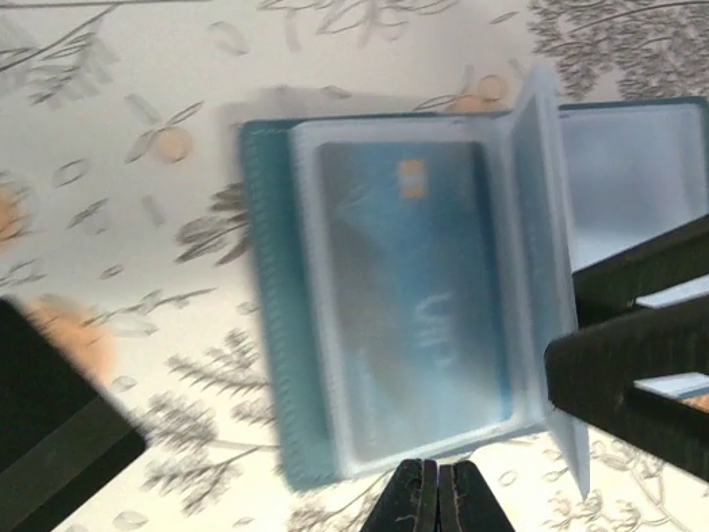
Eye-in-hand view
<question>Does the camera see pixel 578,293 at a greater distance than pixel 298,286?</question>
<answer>Nope.</answer>
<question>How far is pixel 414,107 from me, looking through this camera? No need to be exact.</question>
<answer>18 cm.</answer>
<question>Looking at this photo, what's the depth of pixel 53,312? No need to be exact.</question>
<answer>16 cm.</answer>
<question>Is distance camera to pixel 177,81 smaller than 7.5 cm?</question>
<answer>Nope.</answer>
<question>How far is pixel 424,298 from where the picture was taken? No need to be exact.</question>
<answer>17 cm.</answer>
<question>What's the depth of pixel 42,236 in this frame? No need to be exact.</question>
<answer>16 cm.</answer>
